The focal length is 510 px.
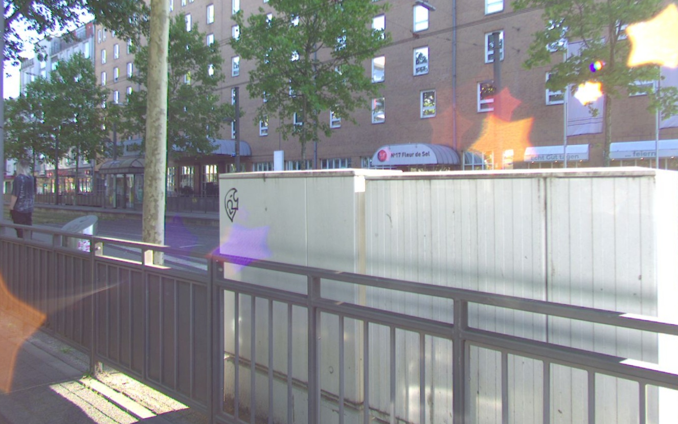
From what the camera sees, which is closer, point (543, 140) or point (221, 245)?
point (221, 245)

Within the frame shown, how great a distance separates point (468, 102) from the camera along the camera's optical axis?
30549 millimetres

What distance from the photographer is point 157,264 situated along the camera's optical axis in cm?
951

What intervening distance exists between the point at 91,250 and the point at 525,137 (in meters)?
26.7

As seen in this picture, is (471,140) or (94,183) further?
(94,183)

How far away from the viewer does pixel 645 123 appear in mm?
24865

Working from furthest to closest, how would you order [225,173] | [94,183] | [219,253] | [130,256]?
1. [94,183]
2. [219,253]
3. [130,256]
4. [225,173]

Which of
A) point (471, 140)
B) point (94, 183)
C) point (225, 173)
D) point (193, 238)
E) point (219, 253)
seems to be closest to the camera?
point (225, 173)

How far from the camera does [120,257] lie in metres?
10.3

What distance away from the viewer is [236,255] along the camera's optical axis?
12.4 metres

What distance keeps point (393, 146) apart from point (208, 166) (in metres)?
21.2

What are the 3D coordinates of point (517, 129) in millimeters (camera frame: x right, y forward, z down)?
(9888, 28765, -4507)

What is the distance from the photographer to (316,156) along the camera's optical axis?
3852cm

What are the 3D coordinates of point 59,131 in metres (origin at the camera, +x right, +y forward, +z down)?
(-21.84, 38.24, -6.06)

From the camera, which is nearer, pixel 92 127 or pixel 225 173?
pixel 225 173

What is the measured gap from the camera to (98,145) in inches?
1472

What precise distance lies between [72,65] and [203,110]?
1580 centimetres

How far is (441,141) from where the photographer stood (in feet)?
104

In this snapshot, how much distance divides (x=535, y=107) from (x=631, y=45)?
52.0ft

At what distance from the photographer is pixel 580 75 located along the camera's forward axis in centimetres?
1461

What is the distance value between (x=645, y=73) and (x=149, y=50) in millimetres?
11173

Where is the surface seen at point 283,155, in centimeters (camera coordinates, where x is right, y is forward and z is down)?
(-455, 4084, -445)

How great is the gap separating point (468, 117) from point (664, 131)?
9770 mm
